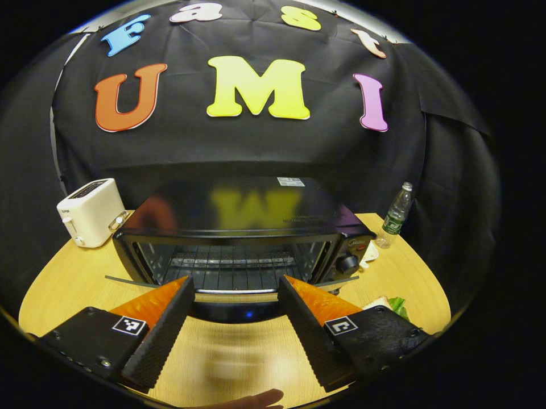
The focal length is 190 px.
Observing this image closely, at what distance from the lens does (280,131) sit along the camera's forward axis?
0.541 metres

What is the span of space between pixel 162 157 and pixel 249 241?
49.5cm

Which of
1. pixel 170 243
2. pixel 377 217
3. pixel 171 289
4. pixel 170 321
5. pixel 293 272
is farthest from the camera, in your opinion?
pixel 377 217

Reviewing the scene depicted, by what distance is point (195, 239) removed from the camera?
165mm

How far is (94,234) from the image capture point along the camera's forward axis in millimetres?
283

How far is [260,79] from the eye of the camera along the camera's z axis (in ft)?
1.528

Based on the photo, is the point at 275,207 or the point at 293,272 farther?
the point at 293,272

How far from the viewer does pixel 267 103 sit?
1.647 ft

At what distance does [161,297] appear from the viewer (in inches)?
3.65

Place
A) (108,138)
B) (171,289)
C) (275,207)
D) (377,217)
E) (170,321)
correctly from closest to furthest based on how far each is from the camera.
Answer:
(170,321)
(171,289)
(275,207)
(108,138)
(377,217)

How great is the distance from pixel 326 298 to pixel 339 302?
0.011 metres

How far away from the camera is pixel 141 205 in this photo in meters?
0.207

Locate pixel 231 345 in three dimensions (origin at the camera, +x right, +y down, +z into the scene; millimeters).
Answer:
(-49, 247, 194)

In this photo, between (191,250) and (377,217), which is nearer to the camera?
(191,250)

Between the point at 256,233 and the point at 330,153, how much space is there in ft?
1.724

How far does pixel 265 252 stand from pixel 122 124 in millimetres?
641

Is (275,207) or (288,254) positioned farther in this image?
(288,254)

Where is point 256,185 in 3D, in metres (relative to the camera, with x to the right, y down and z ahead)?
(-0.027, -0.037, 0.310)

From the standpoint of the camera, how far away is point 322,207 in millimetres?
255

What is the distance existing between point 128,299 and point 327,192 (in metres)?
0.437

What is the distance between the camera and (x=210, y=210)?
0.710 ft

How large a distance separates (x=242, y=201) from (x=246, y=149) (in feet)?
1.160

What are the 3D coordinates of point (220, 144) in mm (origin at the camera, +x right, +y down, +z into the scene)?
(-154, -215, 517)
